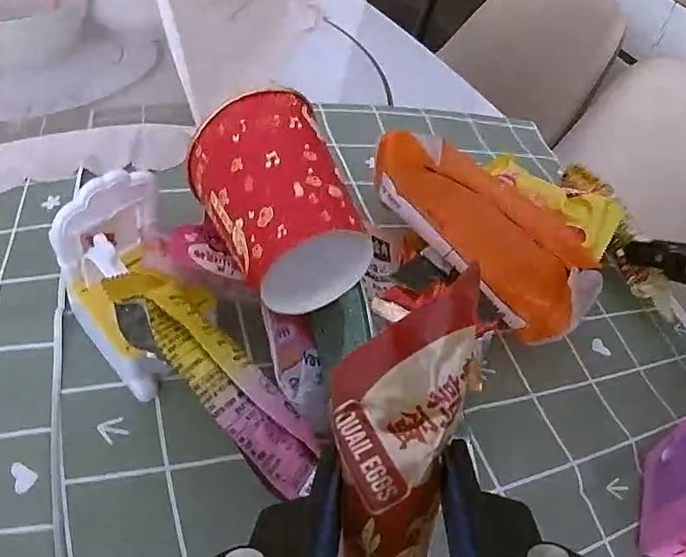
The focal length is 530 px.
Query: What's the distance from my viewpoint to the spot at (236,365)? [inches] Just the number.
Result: 8
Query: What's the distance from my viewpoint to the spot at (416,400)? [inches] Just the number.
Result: 4
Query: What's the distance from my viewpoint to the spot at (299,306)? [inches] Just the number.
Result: 9
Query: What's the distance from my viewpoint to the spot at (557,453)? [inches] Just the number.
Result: 10
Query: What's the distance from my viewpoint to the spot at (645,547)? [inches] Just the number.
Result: 9
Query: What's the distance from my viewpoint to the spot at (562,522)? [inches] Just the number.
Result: 9
